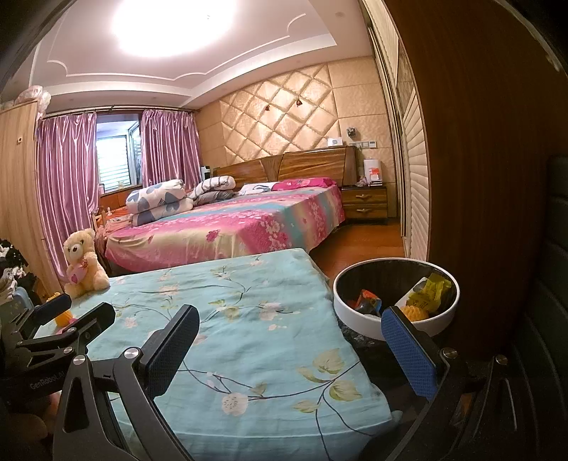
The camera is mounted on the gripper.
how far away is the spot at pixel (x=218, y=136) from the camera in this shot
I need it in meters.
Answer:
2.79 metres or so.
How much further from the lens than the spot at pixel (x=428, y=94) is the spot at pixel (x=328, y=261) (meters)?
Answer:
Roughly 1.27 metres farther from the camera.
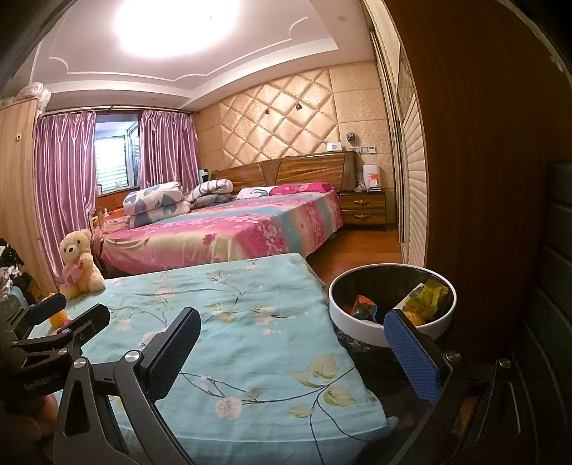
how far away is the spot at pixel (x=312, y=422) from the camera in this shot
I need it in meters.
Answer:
0.16 metres or so.
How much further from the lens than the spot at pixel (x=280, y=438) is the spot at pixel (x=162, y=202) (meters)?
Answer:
Roughly 1.43 metres farther from the camera.
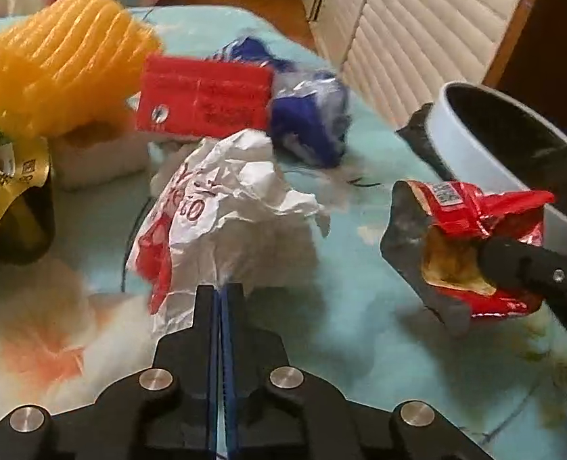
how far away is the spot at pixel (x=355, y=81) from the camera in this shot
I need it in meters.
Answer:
1.10 metres or so.
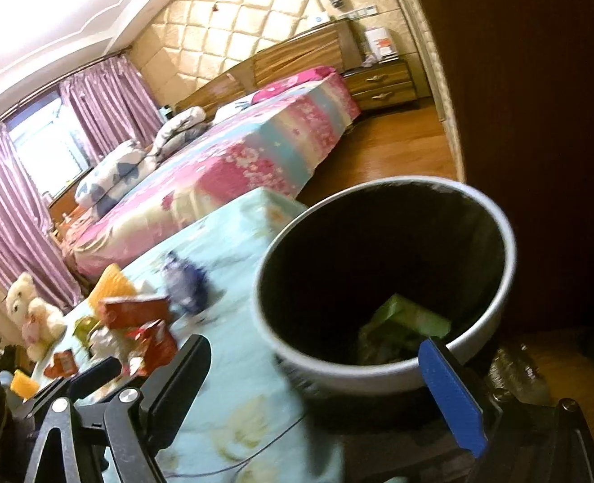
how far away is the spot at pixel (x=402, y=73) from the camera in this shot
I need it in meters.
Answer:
1.62 metres or so.
